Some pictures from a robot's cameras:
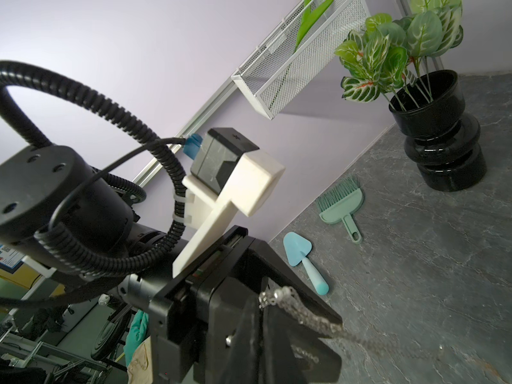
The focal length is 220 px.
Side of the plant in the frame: right.
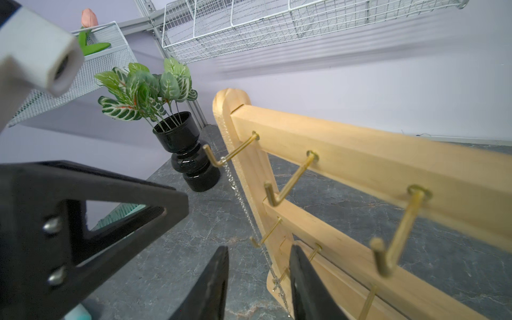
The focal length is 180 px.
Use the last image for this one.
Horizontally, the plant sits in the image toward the left.
